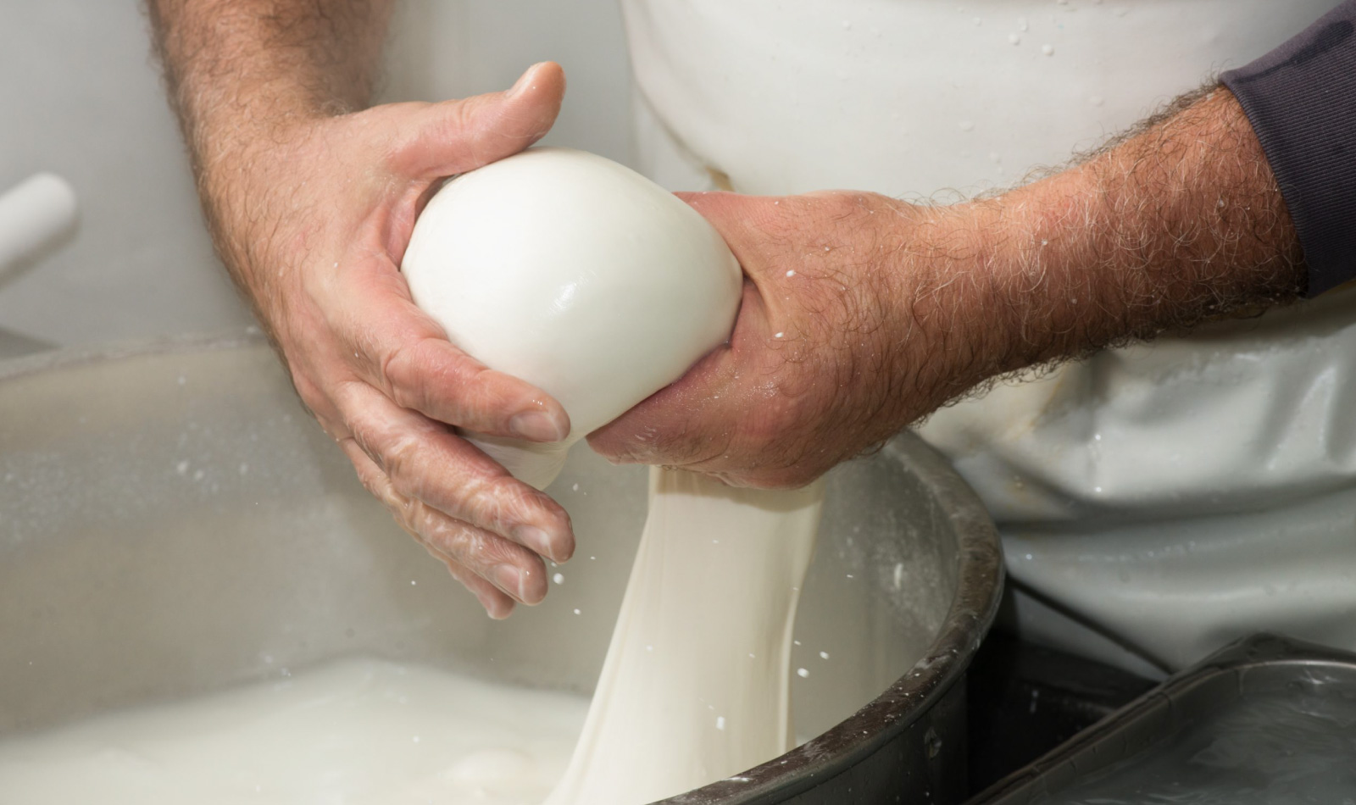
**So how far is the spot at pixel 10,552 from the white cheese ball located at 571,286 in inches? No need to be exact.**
15

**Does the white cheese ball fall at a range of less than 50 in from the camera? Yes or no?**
Yes

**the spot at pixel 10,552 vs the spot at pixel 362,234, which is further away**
spot at pixel 10,552

